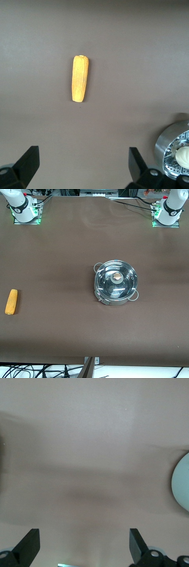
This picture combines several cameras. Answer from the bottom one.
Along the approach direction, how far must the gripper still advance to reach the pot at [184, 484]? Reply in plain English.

Depth-wise, along the approach, the pot at [184, 484] lies in front of the fingers by 29.9 centimeters.

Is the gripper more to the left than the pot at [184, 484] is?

Yes.

